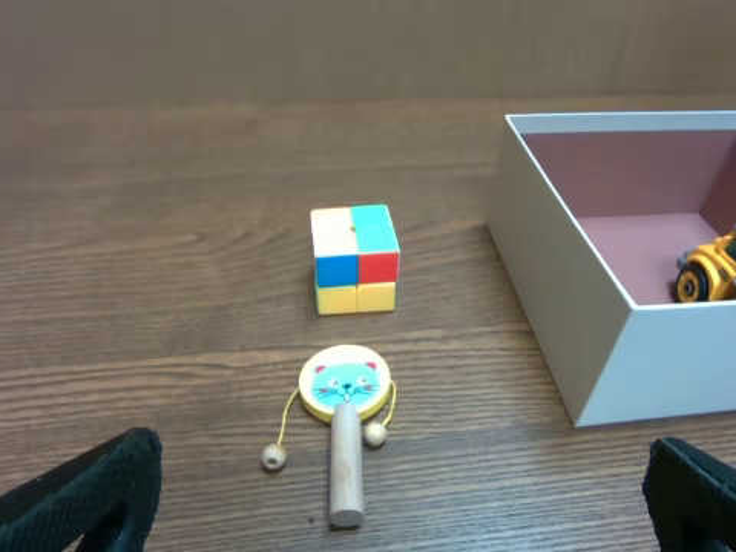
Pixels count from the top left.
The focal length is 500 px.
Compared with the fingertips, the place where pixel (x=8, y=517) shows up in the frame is lower.
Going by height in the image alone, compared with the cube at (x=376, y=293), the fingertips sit lower.
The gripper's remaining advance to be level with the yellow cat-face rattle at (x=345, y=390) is 6 in.
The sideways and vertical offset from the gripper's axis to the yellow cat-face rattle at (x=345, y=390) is 1 in to the left and 4 in down.
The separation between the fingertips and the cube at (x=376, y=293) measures 9 in.
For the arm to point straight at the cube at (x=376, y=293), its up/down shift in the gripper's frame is 3 in down.
